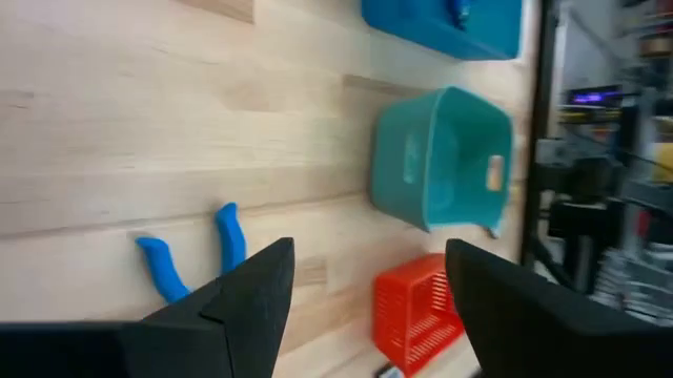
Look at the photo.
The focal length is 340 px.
> What's the depth of the spot at pixel (277,155) in this frame?
Roughly 258 mm from the viewpoint.
> From where this photo was taken, how far away is the spot at pixel (342,286)?
About 319 mm.
> The spot at pixel (46,266) is less than 270 mm from camera, true?
yes
> The spot at pixel (480,104) is how far from the camera?
Estimated at 367 mm.
> The spot at pixel (519,149) and the spot at pixel (74,197): which one is nearer to the camera?
The spot at pixel (74,197), by the look of it.
> Quick check: how far is the spot at pixel (74,197) from the spot at pixel (277,155)?
About 127 mm.
> From the viewpoint of this shot, is the spot at pixel (200,185) under 150 mm away?
no
> What's the straight distance from the spot at pixel (480,104) over to the spot at pixel (519,149)?
The distance is about 315 mm.
